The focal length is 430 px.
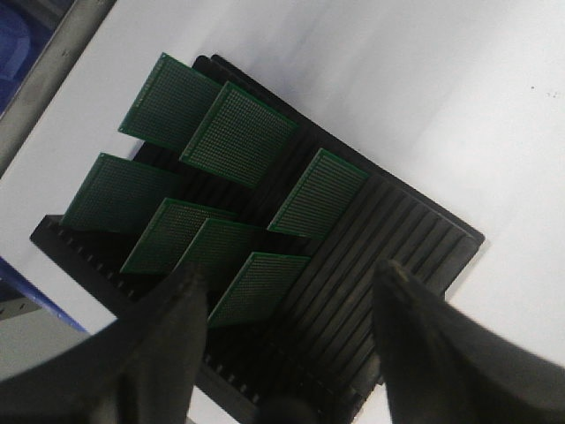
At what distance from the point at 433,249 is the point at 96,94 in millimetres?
319

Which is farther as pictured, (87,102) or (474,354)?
(87,102)

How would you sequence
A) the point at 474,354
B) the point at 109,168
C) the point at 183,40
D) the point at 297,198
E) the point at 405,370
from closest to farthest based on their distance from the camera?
the point at 474,354, the point at 405,370, the point at 297,198, the point at 109,168, the point at 183,40

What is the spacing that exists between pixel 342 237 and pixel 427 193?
79mm

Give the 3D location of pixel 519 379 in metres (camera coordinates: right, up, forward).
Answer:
(0.036, -0.028, 0.066)

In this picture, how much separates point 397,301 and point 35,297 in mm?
860

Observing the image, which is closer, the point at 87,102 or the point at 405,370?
the point at 405,370

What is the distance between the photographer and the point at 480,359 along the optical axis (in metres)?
0.07

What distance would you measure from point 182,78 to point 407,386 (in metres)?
0.25

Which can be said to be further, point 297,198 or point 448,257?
point 448,257

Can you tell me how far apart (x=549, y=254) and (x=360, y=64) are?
0.668 ft

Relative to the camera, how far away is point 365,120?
35.2cm

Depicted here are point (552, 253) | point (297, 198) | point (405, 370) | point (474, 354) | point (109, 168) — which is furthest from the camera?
point (552, 253)

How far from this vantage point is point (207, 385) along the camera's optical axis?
26.8 centimetres

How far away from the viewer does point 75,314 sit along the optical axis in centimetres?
39.0

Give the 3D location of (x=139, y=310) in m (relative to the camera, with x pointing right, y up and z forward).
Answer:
(-0.030, -0.025, 0.092)

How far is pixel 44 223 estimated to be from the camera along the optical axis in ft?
0.97

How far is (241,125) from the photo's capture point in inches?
11.54

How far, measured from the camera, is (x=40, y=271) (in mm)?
398

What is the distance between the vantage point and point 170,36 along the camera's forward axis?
390 millimetres

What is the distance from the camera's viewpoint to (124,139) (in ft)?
1.28

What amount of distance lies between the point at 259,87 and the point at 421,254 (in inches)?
7.35

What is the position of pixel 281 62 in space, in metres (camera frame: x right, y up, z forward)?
(-0.002, 0.111, 0.369)
